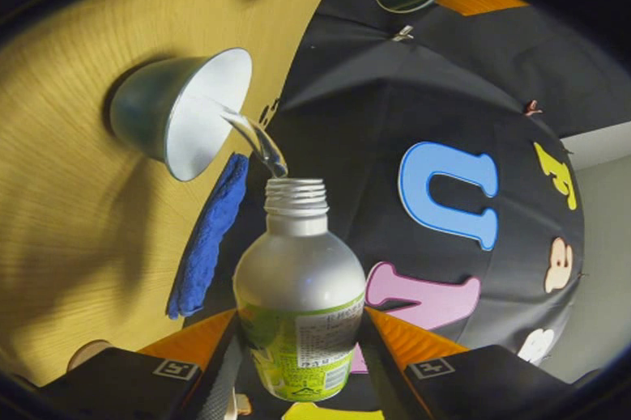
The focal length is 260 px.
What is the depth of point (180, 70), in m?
0.076
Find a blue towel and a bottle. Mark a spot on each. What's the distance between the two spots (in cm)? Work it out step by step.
Blue towel: at (219, 214), depth ≈ 41.4 cm
Bottle: at (297, 270), depth ≈ 9.4 cm
Gap across the image ≈ 13.9 cm
Depth gap = 41.4 - 9.4 = 32.0 cm
Distance = √(gap across the image² + depth gap²) = √(13.9² + 32.0²) = 34.9 cm
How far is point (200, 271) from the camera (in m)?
0.420
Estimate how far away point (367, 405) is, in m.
0.444
